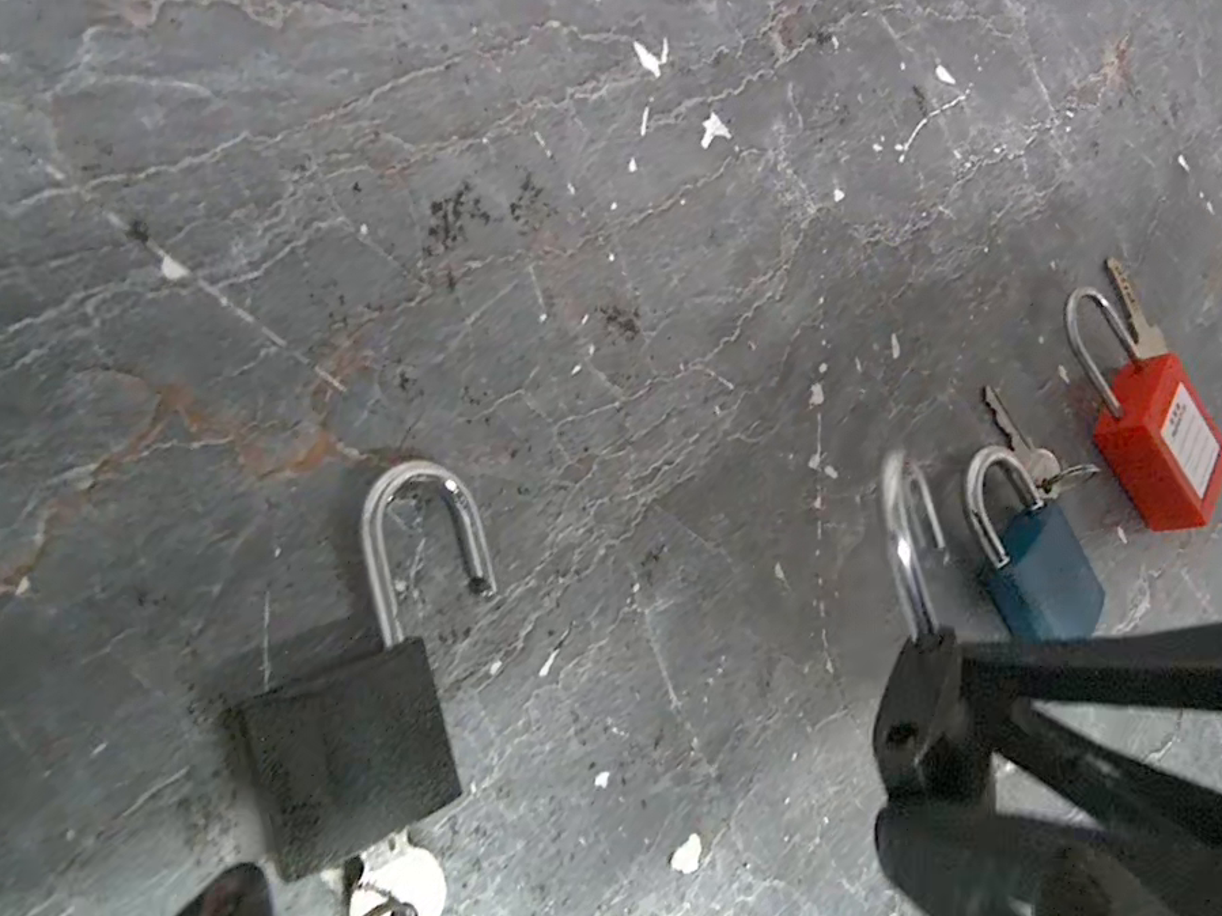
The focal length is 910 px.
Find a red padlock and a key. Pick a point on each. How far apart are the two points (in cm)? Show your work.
Red padlock: pixel (1165, 451), depth ≈ 30.9 cm
Key: pixel (1020, 445), depth ≈ 29.6 cm
Gap in the image plane ≈ 5.4 cm
Depth gap = 30.9 - 29.6 = 1.3 cm
Distance = √(gap in the image plane² + depth gap²) = √(5.4² + 1.3²) = 5.6 cm
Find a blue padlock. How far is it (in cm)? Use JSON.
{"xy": [1039, 575], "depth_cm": 26.9}
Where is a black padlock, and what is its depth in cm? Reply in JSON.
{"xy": [350, 745], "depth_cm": 15.6}
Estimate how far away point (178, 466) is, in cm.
16.0
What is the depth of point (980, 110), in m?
0.321
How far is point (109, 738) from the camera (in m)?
0.147
